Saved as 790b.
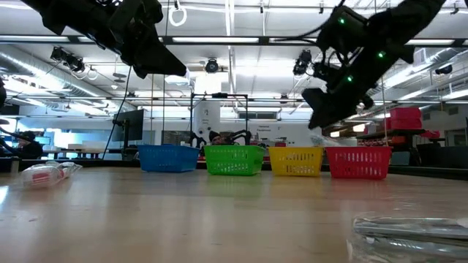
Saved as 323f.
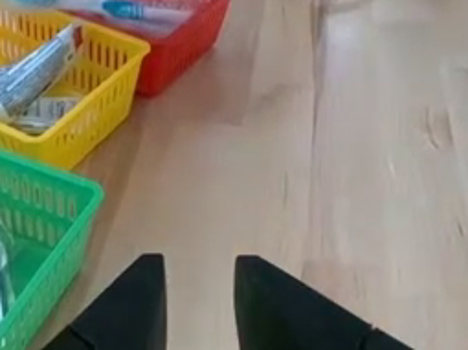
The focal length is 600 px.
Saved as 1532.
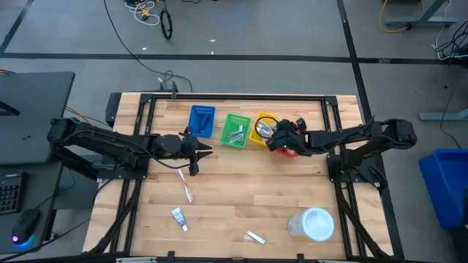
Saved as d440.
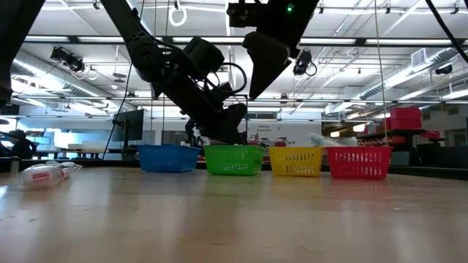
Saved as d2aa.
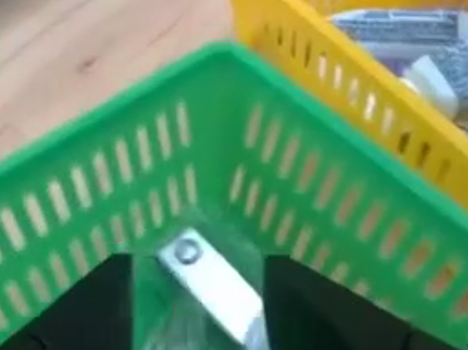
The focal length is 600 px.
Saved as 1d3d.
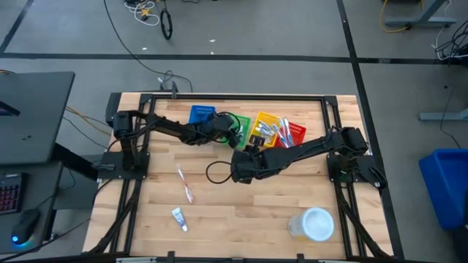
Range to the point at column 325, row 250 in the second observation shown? 34.3 cm, roughly.
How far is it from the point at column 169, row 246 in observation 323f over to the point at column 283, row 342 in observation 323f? About 26.0 cm apart.
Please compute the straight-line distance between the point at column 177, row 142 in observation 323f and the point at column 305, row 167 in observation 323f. That's roughly 8.5 cm.
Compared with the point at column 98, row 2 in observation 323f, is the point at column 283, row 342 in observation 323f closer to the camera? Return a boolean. True
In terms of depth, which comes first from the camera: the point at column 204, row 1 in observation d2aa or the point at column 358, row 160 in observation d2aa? The point at column 358, row 160 in observation d2aa, by the look of it.
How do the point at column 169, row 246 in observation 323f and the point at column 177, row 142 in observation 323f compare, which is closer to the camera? The point at column 169, row 246 in observation 323f is in front.
